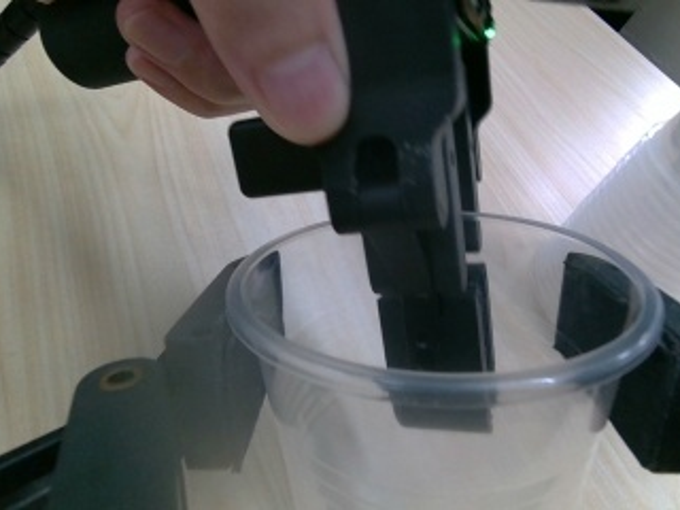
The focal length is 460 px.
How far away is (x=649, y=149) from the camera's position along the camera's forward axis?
179 millimetres

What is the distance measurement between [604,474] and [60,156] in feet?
0.940

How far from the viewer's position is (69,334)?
18.1 cm

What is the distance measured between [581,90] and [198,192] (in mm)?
350

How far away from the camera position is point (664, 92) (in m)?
0.437

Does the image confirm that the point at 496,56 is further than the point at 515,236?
Yes

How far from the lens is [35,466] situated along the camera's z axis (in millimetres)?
64

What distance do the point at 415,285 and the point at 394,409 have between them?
34 millimetres

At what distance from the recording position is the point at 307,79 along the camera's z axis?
6.9cm

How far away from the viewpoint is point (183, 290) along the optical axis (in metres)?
0.201

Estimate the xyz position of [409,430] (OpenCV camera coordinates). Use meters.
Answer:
(0.010, 0.024, 0.063)

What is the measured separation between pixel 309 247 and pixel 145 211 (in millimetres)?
133

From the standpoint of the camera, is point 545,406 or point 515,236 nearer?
point 545,406

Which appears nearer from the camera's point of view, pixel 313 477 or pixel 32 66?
pixel 313 477

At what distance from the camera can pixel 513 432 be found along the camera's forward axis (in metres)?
0.062

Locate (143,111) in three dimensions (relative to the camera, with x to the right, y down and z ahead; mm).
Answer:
(-106, -78, 260)

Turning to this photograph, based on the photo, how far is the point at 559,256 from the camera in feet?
0.348

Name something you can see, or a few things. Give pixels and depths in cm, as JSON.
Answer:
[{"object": "cup", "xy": [443, 457], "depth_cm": 6.4}]
